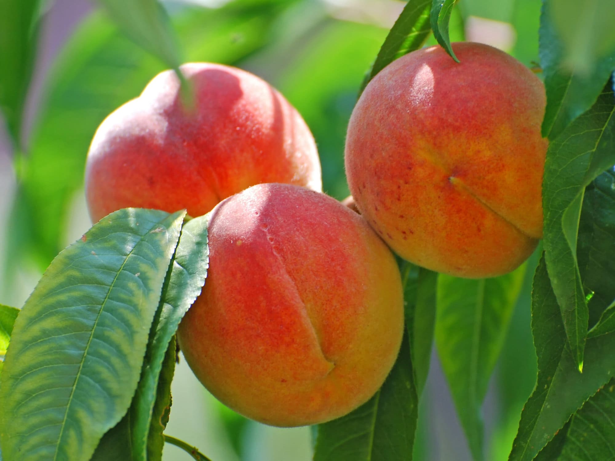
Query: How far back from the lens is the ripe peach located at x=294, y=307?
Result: Around 31.5cm.
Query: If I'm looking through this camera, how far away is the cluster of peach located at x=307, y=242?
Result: Around 32.3cm.
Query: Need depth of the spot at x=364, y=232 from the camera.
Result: Somewhere near 33.8cm.
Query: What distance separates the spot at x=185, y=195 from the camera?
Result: The spot at x=185, y=195 sits about 35.8cm away.
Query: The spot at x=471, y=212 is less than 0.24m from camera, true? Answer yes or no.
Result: No.
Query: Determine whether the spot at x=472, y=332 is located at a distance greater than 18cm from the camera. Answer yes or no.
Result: Yes.
